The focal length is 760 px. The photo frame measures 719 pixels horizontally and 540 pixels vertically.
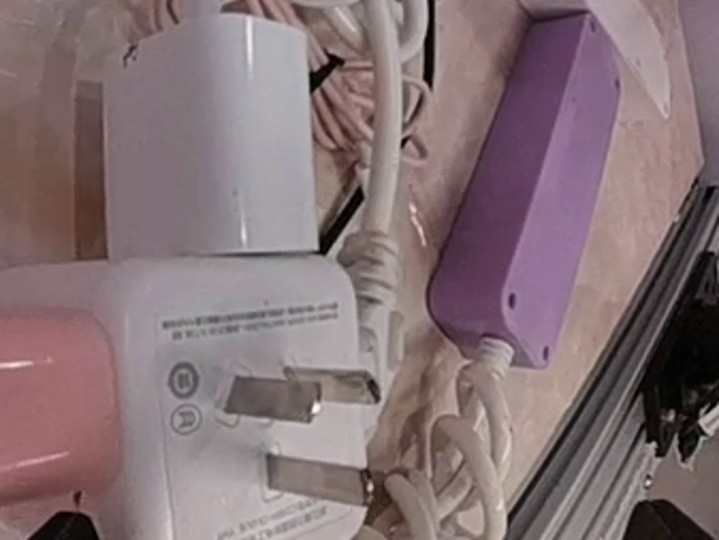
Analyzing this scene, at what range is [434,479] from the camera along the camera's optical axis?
24.4 cm

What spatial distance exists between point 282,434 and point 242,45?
0.07 meters

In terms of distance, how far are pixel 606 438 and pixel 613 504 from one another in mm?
47

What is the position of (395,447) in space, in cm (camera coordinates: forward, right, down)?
(25.4, 1.2, 6.1)

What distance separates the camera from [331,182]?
0.22 metres

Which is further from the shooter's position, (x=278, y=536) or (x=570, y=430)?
(x=570, y=430)

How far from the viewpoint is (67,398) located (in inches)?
3.84

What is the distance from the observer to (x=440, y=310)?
0.27 meters

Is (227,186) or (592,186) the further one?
(592,186)

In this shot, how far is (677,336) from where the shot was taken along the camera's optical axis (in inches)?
19.94

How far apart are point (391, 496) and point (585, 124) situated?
0.18 meters

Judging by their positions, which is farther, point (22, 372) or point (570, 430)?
point (570, 430)

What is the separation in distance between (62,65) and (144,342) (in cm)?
8.0

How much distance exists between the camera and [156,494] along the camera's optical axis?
107 mm

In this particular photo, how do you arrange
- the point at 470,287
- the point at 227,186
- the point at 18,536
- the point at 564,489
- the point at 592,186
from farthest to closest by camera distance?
1. the point at 564,489
2. the point at 592,186
3. the point at 470,287
4. the point at 18,536
5. the point at 227,186

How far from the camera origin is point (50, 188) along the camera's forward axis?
0.501 feet

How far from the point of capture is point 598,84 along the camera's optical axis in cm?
32.2

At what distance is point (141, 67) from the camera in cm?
13.3

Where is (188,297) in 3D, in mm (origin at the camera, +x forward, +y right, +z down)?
(113, -26, 4)

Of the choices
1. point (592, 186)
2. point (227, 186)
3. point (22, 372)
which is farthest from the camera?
point (592, 186)

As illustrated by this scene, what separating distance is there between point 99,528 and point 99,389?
2.4 centimetres

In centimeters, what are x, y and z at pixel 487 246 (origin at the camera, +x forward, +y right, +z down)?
(26.6, 4.5, -0.8)
